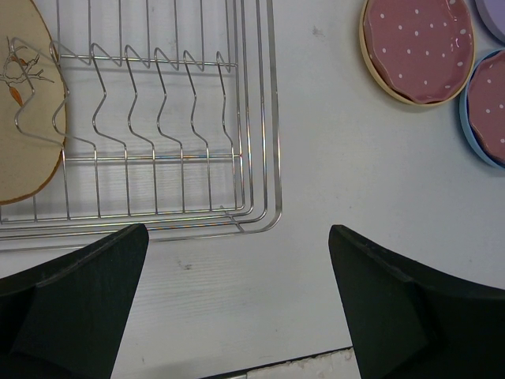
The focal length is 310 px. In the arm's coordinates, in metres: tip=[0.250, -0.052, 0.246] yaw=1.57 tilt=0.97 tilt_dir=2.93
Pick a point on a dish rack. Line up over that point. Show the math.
Dish rack: at (170, 150)
Going straight down, the gripper lands at: (191, 218)
Gap right in the picture ≈ -0.025 m
Gap up in the picture ≈ 0.080 m
Picture right, in the arm's axes = (cos(yaw), sin(yaw)) = (cos(1.57), sin(1.57)) = (0.001, 1.000)
Picture up, in the arm's axes = (-sin(yaw), cos(yaw)) = (-1.000, 0.001)
Move = gap right × picture right + gap up × picture up = -0.025 × (0.001, 1.000) + 0.080 × (-1.000, 0.001) = (-0.080, -0.025) m
Target = tip + move = (0.250, -0.052) + (-0.080, -0.025) = (0.170, -0.077) m
Length of the move = √((-0.080)² + (-0.025)²) = 0.084 m
Already lined up (within 0.02 m)? 0.084 ≥ 0.02, so no
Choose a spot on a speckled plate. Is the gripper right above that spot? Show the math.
Speckled plate: at (420, 45)
Going straight down, the gripper lands at: (191, 218)
Gap right in the picture ≈ 0.317 m
Gap up in the picture ≈ 0.245 m
Picture right, in the arm's axes = (cos(yaw), sin(yaw)) = (cos(1.57), sin(1.57)) = (0.001, 1.000)
Picture up, in the arm's axes = (-sin(yaw), cos(yaw)) = (-1.000, 0.001)
Move = gap right × picture right + gap up × picture up = 0.317 × (0.001, 1.000) + 0.245 × (-1.000, 0.001) = (-0.245, 0.317) m
Target = tip + move = (0.250, -0.052) + (-0.245, 0.317) = (0.005, 0.265) m
Length of the move = √((-0.245)² + 0.317²) = 0.401 m
Lined up (within 0.02 m)? 0.401 ≥ 0.02, so no
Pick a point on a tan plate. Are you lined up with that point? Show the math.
Tan plate: at (30, 159)
Going straight down, the gripper lands at: (191, 218)
Gap right in the picture ≈ -0.156 m
Gap up in the picture ≈ 0.057 m
Picture right, in the arm's axes = (cos(yaw), sin(yaw)) = (cos(1.57), sin(1.57)) = (0.001, 1.000)
Picture up, in the arm's axes = (-sin(yaw), cos(yaw)) = (-1.000, 0.001)
Move = gap right × picture right + gap up × picture up = -0.156 × (0.001, 1.000) + 0.057 × (-1.000, 0.001) = (-0.057, -0.156) m
Target = tip + move = (0.250, -0.052) + (-0.057, -0.156) = (0.193, -0.208) m
Length of the move = √((-0.057)² + (-0.156)²) = 0.166 m
Lined up (within 0.02 m)? 0.166 ≥ 0.02, so no
